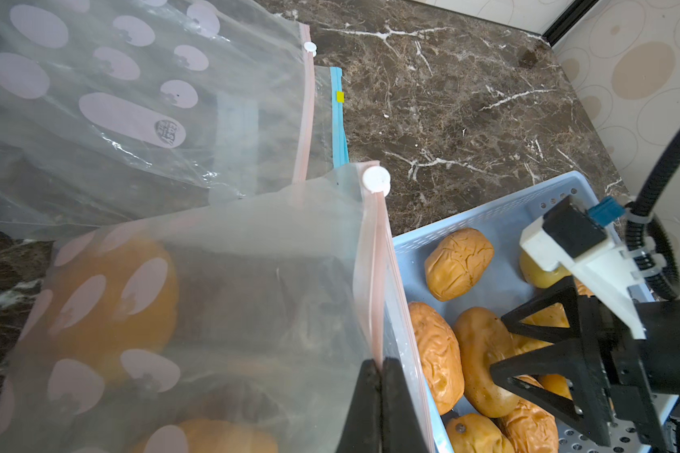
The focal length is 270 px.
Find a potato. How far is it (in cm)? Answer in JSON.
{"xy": [459, 260], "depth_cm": 27.7}
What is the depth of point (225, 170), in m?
0.24
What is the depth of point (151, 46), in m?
0.22
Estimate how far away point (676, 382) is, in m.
0.17
